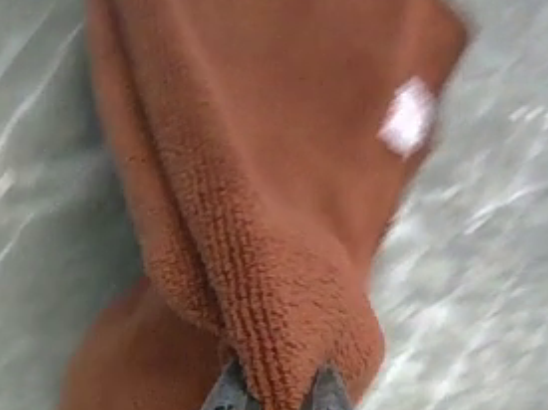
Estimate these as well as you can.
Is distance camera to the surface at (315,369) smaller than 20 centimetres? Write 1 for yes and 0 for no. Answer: 1
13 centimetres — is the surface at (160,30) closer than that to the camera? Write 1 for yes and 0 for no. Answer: 0
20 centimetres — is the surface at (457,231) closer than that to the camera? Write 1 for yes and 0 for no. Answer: 0
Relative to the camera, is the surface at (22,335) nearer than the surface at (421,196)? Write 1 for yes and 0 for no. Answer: 1
